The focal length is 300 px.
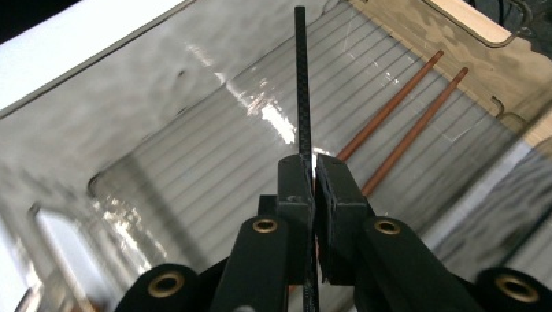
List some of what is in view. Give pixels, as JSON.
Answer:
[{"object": "black chopstick", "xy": [303, 80]}]

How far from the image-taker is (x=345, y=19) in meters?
0.233

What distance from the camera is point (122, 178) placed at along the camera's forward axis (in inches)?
7.79

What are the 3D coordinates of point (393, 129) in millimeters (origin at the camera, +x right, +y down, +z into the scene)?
(79, -18, 199)

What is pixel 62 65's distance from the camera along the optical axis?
23.6cm

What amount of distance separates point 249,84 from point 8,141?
0.139 metres

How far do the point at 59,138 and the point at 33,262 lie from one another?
0.237 feet

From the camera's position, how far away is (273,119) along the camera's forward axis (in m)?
0.206

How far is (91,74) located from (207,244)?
0.364 feet

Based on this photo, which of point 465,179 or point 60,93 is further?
point 465,179

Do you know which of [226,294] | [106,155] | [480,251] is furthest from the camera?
[106,155]

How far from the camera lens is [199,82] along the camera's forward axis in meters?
0.201

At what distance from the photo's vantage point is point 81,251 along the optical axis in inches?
7.23

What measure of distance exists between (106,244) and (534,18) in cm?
27.7

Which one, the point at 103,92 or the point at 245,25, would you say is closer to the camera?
the point at 103,92

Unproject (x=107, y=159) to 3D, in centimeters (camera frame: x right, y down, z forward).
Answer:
(-11.0, 0.2, 19.6)

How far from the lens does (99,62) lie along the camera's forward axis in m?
0.144

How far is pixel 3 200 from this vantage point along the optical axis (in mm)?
120
